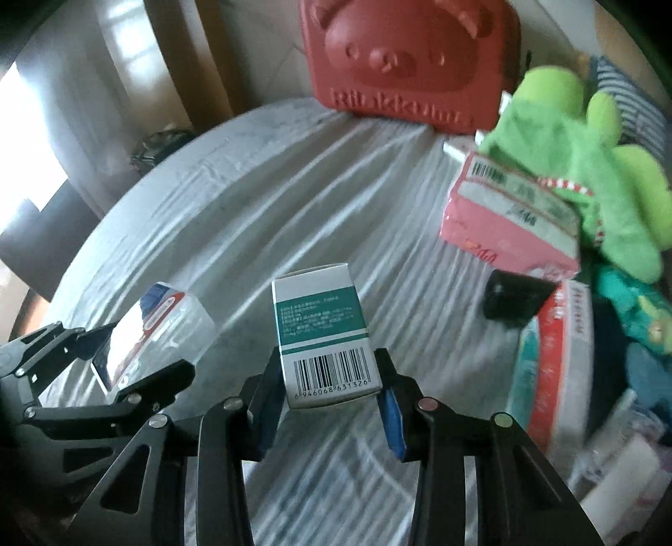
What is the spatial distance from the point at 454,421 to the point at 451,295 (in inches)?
4.79

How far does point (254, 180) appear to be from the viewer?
26.6 centimetres

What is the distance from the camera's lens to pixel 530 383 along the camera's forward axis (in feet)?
0.342

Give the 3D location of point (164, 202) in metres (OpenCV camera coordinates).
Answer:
(-0.234, -0.118, 0.296)

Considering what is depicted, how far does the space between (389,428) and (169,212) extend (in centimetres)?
33.2

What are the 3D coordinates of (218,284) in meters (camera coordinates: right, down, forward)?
(-0.092, -0.001, 0.199)

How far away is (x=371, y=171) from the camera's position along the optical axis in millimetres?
253

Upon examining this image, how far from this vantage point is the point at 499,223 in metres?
0.148

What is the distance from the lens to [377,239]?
205mm

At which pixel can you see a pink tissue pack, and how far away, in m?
[513,223], 0.141 m

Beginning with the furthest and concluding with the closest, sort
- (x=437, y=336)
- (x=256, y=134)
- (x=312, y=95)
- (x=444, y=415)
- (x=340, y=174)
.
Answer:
(x=312, y=95)
(x=256, y=134)
(x=340, y=174)
(x=437, y=336)
(x=444, y=415)

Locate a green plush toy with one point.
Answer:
(588, 164)

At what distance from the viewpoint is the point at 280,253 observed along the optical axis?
0.686ft

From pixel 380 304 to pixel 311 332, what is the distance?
8.8 centimetres

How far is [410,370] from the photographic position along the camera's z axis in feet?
0.491

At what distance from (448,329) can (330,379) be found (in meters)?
0.105

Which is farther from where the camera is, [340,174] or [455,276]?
[340,174]

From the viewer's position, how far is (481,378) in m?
0.137

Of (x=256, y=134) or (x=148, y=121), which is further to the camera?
(x=148, y=121)
